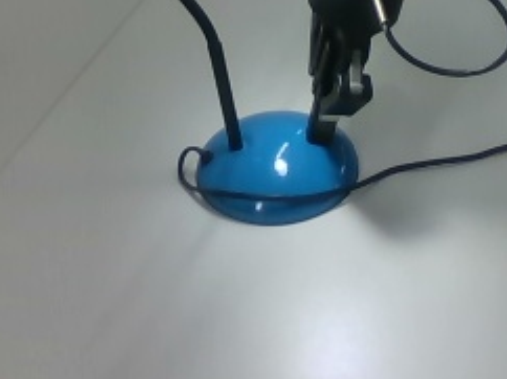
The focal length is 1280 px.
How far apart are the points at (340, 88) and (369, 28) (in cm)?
5.2
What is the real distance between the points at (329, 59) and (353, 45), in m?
0.035
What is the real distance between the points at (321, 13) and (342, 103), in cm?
7.2
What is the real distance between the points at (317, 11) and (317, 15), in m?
0.003
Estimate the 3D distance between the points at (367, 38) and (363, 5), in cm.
3.1
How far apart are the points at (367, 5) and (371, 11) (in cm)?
0.7
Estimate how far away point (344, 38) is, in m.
0.990
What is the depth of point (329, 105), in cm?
100.7
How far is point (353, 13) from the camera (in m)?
0.968
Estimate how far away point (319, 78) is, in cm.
102.6
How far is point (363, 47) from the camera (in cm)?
98.6
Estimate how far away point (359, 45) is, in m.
0.984
